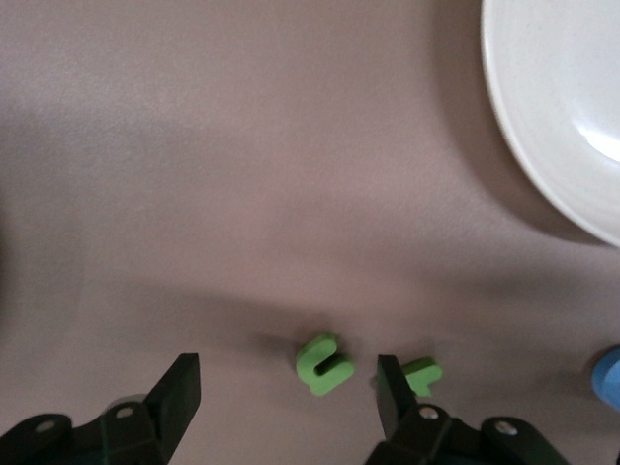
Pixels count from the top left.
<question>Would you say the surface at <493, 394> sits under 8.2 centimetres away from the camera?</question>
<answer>No.</answer>
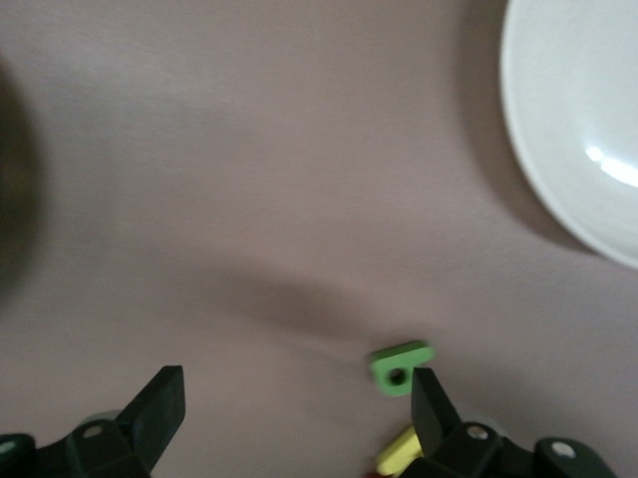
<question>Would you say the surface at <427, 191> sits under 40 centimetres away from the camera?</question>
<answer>Yes.</answer>
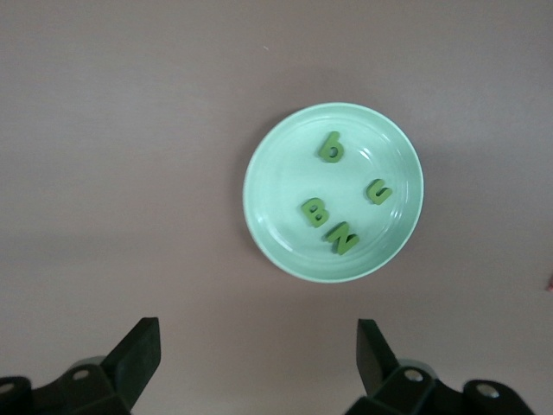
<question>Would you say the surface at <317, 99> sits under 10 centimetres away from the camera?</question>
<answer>No.</answer>
